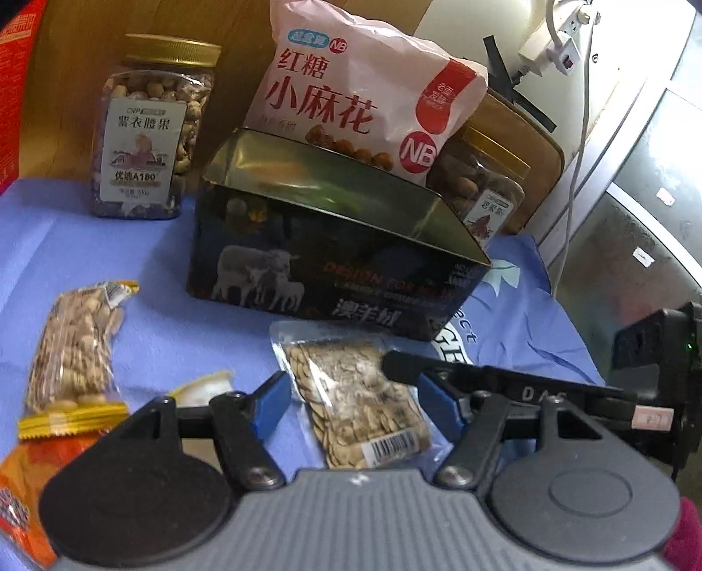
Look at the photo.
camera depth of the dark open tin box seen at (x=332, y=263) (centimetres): 19.7
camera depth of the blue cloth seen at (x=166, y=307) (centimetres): 17.9
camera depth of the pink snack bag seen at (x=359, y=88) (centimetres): 23.9
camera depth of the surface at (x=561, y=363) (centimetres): 34.5
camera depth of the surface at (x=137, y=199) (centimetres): 21.5
